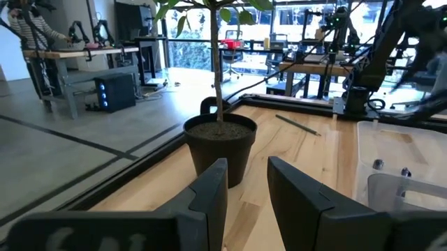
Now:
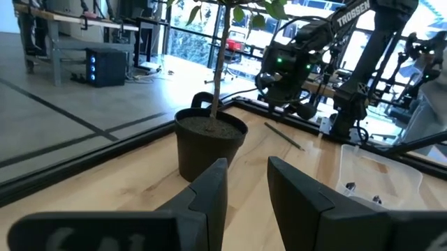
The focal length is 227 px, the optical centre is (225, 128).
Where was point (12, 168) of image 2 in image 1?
[50, 202]
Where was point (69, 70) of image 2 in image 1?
[83, 102]
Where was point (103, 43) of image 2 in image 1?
[108, 70]
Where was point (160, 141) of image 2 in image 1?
[177, 153]
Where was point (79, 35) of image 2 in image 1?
[86, 66]
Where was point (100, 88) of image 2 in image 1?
[114, 113]
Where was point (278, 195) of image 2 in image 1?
on the gripper
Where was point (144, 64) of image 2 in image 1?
[151, 81]
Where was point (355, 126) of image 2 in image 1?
[370, 100]
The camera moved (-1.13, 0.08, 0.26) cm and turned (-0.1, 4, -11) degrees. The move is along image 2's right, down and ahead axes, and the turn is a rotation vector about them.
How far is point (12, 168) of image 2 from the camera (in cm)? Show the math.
Same point in image 1: (50, 202)
Lens distortion: small
With the camera's turn undone = (50, 202) rotated by (0.1, -4, 11) degrees = (12, 168)
Parallax in x = 12 - 12 = 0 px, too small to triangulate
Depth by eye ≈ 143.2 cm
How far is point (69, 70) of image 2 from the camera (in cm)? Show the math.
Same point in image 1: (83, 102)
Lens distortion: small
With the camera's turn undone = (83, 102) rotated by (0.1, -4, 11) degrees = (68, 71)
Parallax in x = 68 - 69 = -1 px, too small to triangulate
Depth by eye ≈ 342.9 cm
